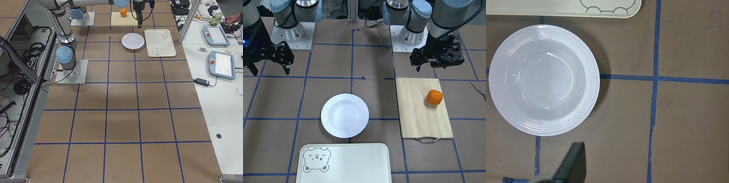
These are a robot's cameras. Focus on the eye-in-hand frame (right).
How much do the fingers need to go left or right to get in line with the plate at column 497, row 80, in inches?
11.7 inches to the left
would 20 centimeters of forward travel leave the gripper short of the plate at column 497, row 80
yes
